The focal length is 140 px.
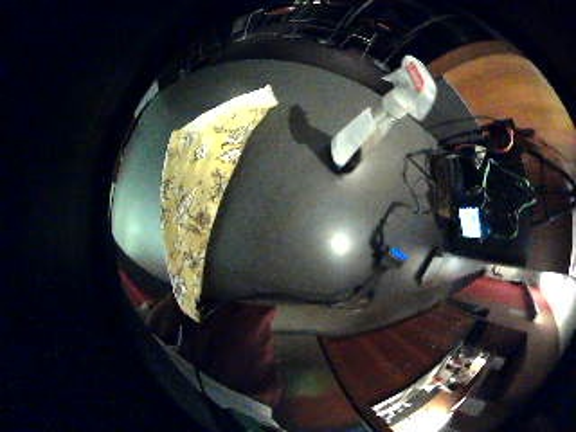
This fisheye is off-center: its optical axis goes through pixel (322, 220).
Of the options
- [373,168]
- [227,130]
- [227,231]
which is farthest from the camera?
[373,168]

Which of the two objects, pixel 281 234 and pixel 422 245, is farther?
pixel 422 245

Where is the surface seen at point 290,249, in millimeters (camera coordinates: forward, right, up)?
(267, -63, -57)

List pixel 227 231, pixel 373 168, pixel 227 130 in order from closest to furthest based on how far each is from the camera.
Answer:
1. pixel 227 130
2. pixel 227 231
3. pixel 373 168

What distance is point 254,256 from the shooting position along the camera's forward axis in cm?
24.9

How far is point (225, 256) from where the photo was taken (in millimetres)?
233

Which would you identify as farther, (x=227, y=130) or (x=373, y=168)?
(x=373, y=168)

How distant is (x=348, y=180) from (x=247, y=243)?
25.1cm

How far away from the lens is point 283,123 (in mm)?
254

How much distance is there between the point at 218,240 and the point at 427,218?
1.898 ft

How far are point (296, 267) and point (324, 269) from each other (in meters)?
0.062

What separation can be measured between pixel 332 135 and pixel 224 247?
0.337 m

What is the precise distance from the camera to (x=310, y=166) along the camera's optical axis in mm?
273

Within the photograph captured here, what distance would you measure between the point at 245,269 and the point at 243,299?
7.3cm

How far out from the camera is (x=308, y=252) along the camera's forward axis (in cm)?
27.7

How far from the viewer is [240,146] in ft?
0.682

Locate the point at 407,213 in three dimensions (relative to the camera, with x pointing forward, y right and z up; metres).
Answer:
(0.351, 0.245, 0.022)

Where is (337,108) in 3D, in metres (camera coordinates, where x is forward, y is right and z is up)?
(0.287, 0.040, 0.292)

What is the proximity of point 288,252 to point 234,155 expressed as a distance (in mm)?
215

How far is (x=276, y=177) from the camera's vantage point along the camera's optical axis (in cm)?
25.7

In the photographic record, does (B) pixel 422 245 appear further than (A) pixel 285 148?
Yes

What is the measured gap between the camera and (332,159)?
28.5cm

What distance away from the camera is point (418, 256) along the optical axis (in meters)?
0.372
